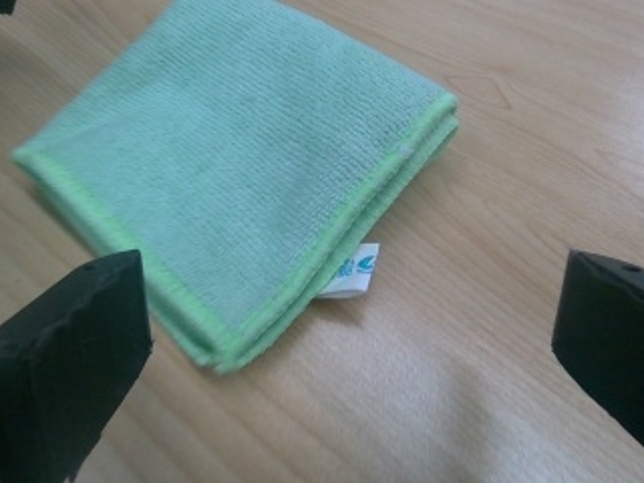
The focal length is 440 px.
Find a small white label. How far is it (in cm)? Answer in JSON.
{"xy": [353, 272], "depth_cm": 14.0}
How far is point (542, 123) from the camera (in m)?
0.18
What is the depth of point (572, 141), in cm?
17.5
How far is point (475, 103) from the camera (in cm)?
18.8
